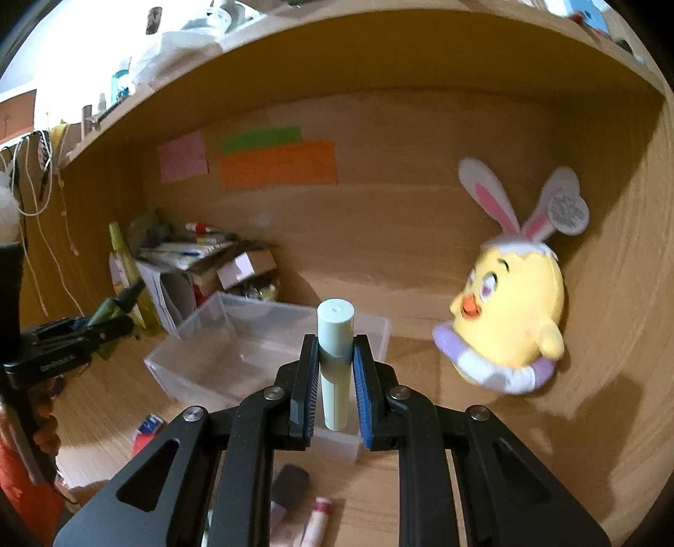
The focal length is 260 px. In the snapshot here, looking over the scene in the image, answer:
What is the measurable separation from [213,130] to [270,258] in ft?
0.832

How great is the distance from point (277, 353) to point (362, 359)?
290 mm

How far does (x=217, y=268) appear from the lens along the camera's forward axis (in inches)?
15.67

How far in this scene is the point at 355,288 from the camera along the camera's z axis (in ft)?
1.384

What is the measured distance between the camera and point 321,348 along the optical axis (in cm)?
11.3

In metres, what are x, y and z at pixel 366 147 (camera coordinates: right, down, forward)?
(0.046, -0.176, 0.314)

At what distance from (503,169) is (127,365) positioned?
0.647m

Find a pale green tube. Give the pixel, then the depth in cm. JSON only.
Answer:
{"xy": [335, 349], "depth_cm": 10.9}

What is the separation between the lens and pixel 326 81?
0.767 feet

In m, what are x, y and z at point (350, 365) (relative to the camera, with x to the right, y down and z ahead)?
(0.008, 0.042, 0.119)

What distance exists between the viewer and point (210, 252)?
1.198 feet

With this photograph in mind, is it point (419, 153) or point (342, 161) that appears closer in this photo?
point (419, 153)

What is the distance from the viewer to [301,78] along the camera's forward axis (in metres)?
0.212

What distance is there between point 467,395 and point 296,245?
0.337 m

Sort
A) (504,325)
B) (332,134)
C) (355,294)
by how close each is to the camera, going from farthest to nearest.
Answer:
(355,294), (332,134), (504,325)

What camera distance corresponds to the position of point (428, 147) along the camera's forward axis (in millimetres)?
288

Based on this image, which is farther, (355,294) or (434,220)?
(355,294)

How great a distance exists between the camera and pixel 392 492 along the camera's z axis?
177mm
